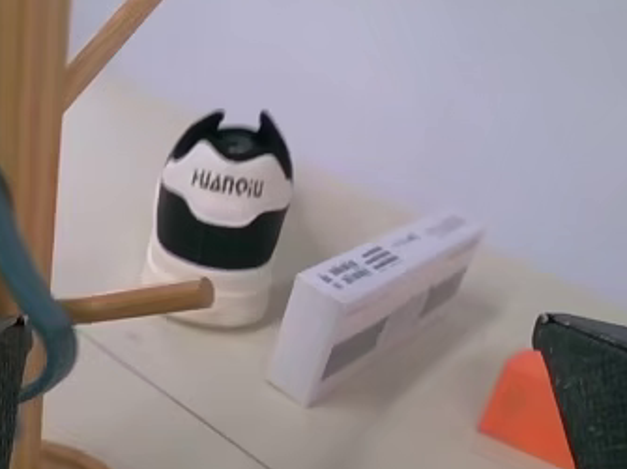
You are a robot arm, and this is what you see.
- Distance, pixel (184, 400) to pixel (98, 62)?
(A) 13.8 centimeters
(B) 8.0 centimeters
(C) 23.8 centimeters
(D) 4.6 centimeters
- (C) 23.8 centimeters
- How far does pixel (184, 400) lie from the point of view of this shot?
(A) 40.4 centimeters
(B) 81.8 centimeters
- (A) 40.4 centimeters
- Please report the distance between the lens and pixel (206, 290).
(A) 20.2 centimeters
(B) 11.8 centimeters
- (A) 20.2 centimeters
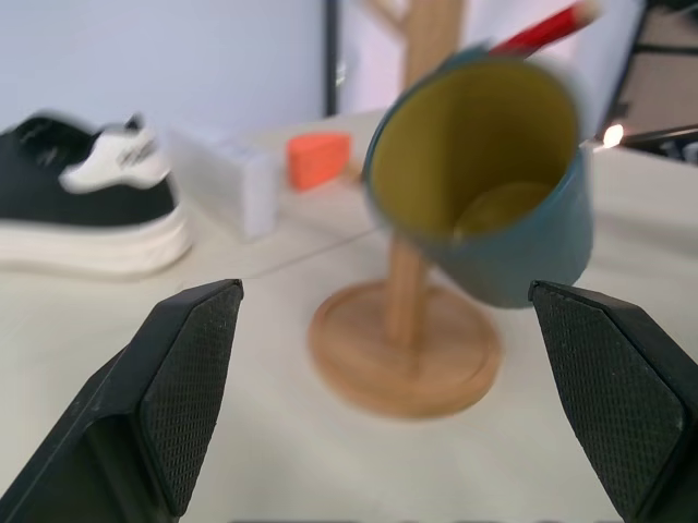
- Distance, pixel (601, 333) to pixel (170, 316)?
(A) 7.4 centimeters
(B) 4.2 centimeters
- (A) 7.4 centimeters
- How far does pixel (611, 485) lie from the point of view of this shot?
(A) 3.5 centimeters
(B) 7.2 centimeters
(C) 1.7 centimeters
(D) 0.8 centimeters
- (B) 7.2 centimeters
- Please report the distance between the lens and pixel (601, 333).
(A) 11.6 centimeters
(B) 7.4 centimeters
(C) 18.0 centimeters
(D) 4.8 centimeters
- (B) 7.4 centimeters
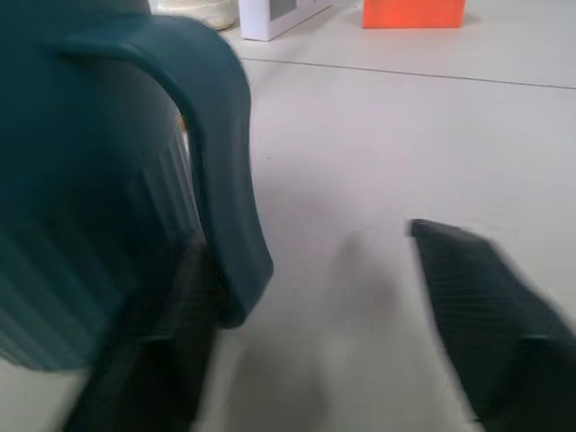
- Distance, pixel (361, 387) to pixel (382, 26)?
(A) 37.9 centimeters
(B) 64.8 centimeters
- (A) 37.9 centimeters
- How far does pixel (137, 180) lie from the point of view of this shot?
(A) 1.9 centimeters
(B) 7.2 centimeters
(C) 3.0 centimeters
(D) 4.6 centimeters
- (B) 7.2 centimeters
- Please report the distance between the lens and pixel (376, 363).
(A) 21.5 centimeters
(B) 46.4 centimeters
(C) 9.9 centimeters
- (C) 9.9 centimeters
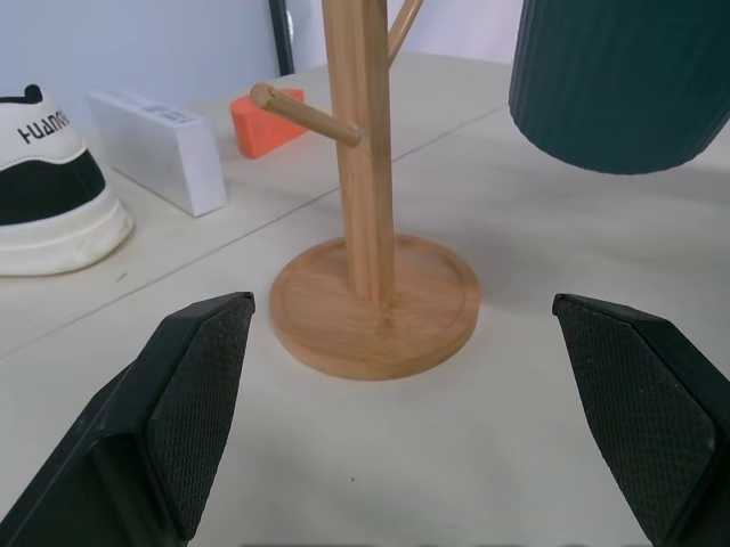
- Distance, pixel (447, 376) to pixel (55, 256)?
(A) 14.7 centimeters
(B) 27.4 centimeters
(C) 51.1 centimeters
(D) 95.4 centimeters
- (B) 27.4 centimeters
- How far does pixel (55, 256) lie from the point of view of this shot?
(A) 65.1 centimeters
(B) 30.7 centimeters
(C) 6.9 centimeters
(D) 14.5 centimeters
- (B) 30.7 centimeters
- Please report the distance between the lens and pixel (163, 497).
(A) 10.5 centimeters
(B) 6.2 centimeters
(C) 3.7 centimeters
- (B) 6.2 centimeters
